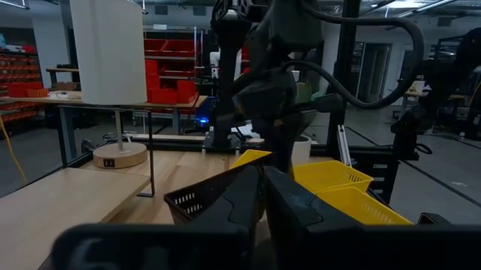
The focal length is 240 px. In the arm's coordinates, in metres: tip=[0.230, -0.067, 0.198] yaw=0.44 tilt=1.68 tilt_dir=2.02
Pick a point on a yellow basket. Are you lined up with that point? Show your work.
Yellow basket: pixel (348, 199)
Where the gripper would land if it went straight down: below the image
Offset right in the image ≈ 0.200 m
Offset up in the image ≈ 0.319 m
Image right, in the arm's axes = (cos(yaw), sin(yaw)) = (cos(0.44), sin(0.44)) = (0.905, 0.426)
Image up, in the arm's axes = (-sin(yaw), cos(yaw)) = (-0.426, 0.905)
Move = offset right × image right + offset up × image up = 0.200 × (0.905, 0.426) + 0.319 × (-0.426, 0.905) = (0.045, 0.374) m
New position = tip + move = (0.230, -0.067) + (0.045, 0.374) = (0.275, 0.307) m
Distance to move = √(0.045² + 0.374²) = 0.377 m
Lined up (within 0.02 m)? 0.377 ≥ 0.02, so no
